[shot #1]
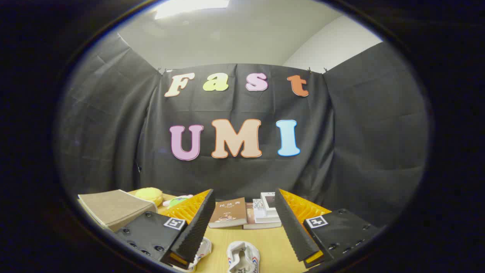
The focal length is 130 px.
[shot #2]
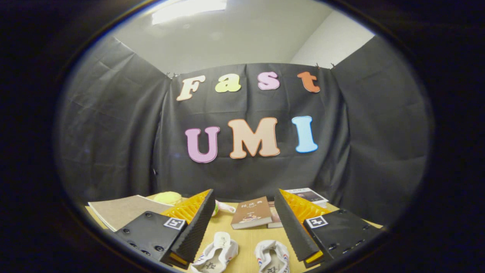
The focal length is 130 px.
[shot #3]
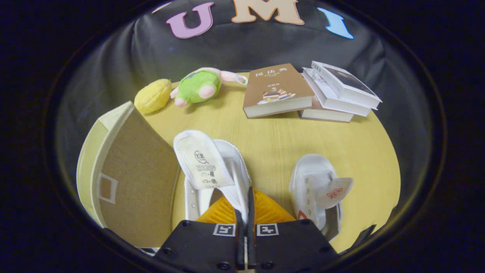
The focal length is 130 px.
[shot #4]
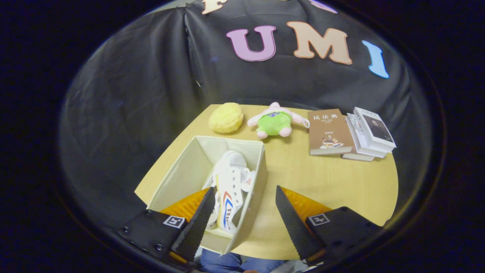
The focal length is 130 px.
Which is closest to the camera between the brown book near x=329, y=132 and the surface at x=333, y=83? brown book near x=329, y=132
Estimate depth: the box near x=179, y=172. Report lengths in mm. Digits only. 272
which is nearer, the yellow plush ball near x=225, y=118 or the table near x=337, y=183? table
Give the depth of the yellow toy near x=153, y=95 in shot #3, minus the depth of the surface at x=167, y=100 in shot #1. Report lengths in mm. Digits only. -698
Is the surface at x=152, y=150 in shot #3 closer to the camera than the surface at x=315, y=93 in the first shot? Yes.
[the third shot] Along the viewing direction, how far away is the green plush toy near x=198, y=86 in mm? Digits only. 303
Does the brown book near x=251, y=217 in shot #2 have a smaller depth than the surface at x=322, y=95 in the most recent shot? Yes.
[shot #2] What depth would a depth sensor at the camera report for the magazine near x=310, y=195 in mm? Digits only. 487
